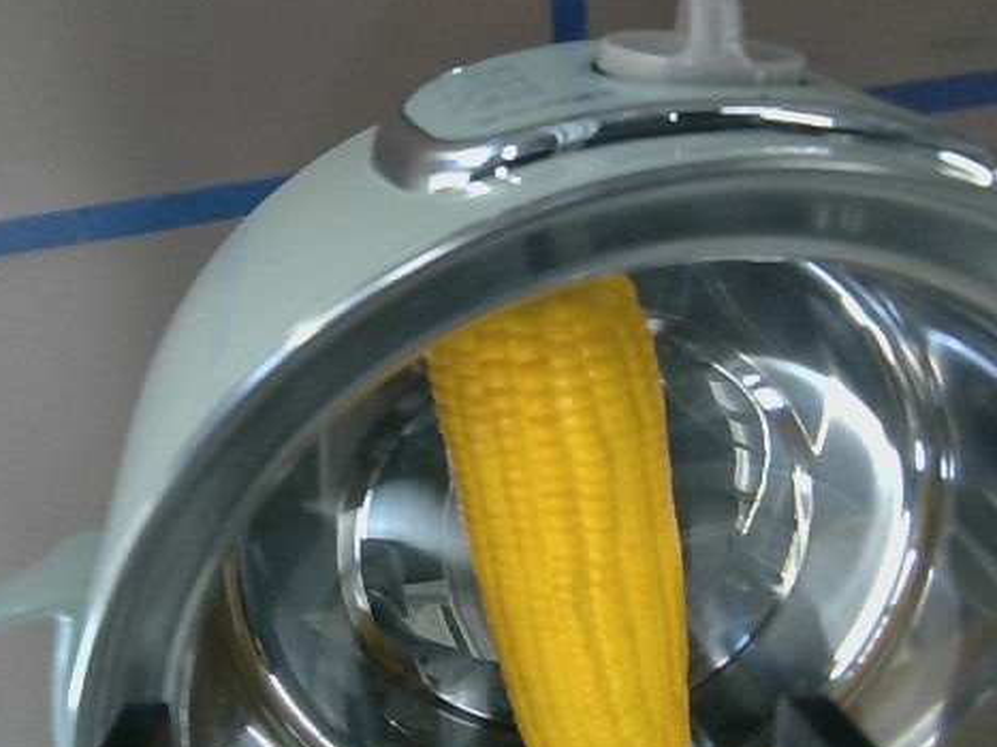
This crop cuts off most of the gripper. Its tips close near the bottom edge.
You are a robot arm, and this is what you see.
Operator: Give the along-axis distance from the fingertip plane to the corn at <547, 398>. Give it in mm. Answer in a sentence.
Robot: For the fingertips to be even with the corn at <547, 398>, the arm must advance 43 mm.
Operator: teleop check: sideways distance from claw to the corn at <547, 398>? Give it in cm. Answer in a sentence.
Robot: Compared with the fingertips, the corn at <547, 398> sits off to the side by 1.9 cm right.
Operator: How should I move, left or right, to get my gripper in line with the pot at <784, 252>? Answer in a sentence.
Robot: Relative to the gripper, the pot at <784, 252> is on the right.
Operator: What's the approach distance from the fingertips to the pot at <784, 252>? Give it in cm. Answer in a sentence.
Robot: For the fingertips to be even with the pot at <784, 252>, the arm must advance 0.6 cm.
